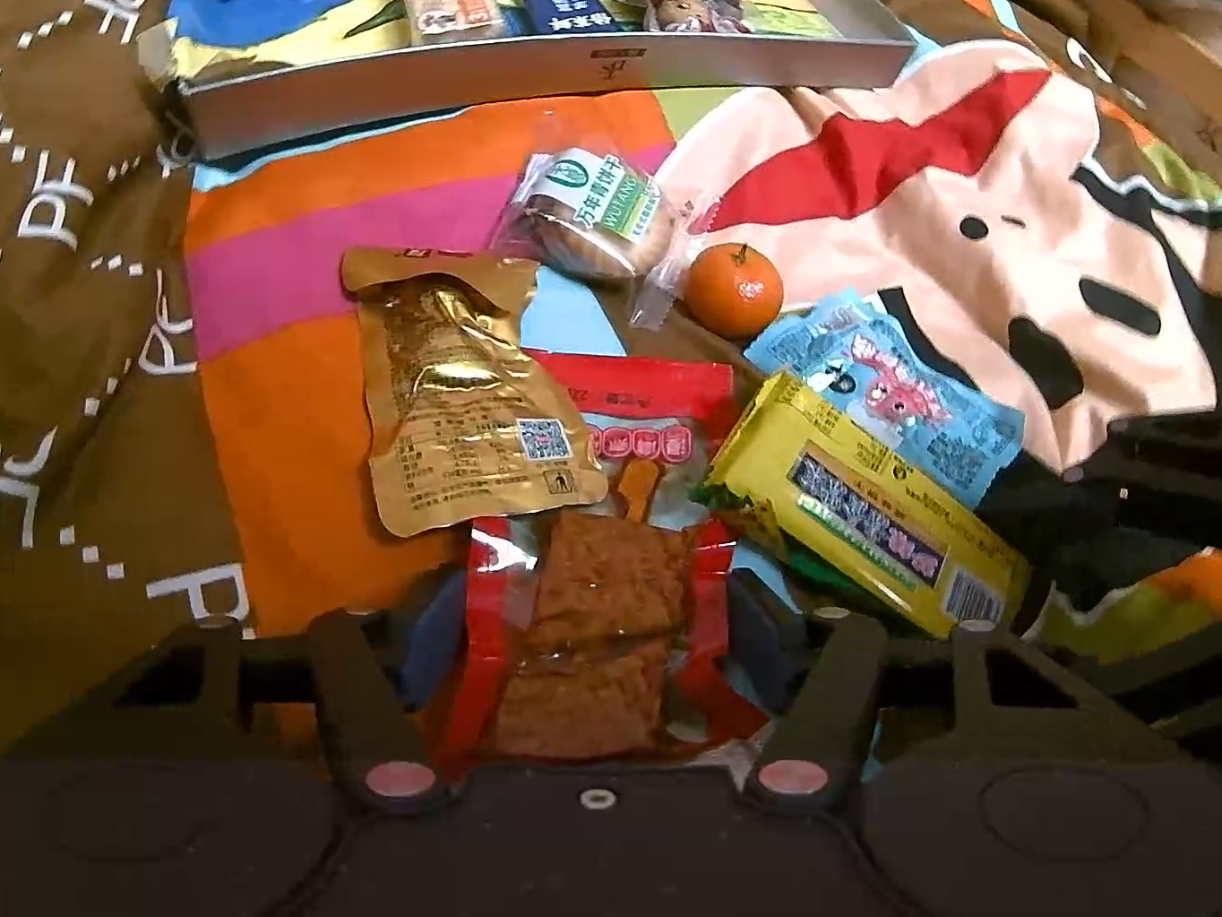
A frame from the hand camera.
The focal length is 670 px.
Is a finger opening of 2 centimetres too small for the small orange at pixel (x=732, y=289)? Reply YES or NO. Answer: YES
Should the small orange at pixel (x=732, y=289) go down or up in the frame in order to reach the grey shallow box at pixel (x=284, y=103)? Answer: Up
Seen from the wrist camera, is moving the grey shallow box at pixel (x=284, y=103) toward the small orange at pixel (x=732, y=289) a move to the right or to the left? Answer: Right
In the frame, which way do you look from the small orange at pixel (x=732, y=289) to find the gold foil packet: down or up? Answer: Down
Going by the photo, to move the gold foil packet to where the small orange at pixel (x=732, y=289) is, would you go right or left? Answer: Right
